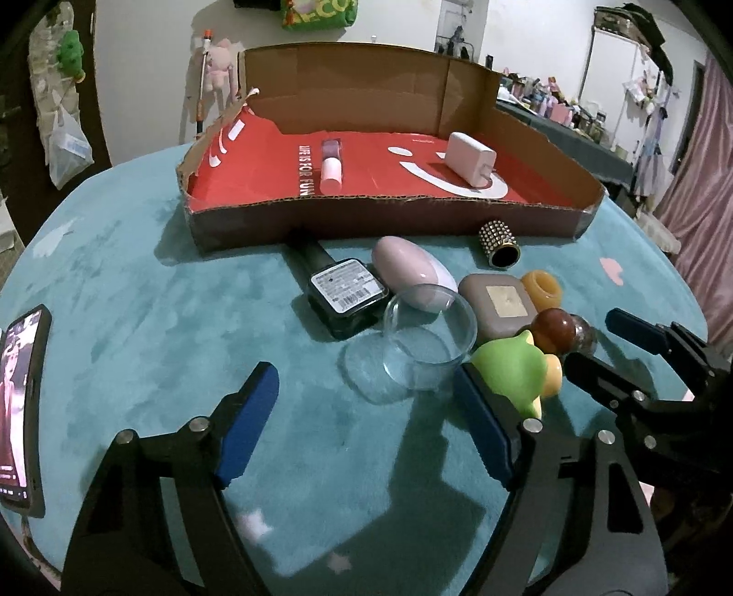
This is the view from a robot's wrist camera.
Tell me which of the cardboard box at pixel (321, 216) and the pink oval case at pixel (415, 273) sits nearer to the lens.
the pink oval case
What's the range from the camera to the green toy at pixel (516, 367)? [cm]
10.4 centimeters
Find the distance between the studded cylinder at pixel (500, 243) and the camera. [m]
0.178 meters
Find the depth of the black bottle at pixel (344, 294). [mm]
138 millimeters
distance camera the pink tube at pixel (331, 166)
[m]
0.216 meters
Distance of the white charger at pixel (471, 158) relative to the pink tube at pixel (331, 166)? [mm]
155 millimeters
